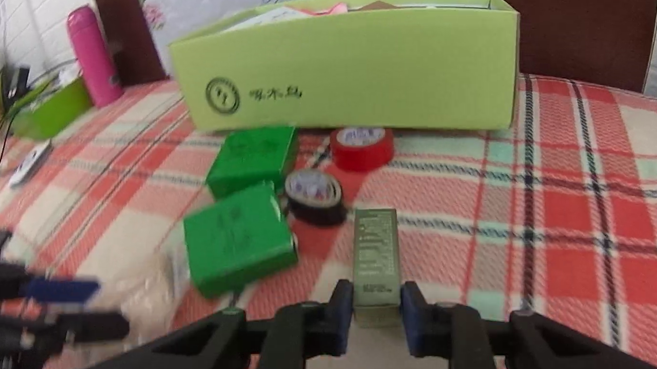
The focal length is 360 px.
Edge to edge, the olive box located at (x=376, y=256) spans 1.8 cm.
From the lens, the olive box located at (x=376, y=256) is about 14.4 cm away.
